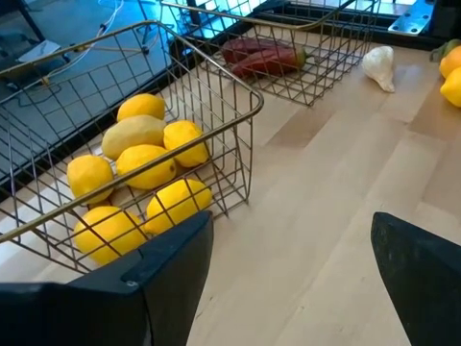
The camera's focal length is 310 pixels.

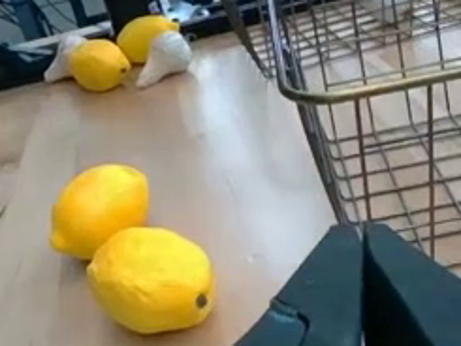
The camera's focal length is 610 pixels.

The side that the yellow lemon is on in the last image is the left.
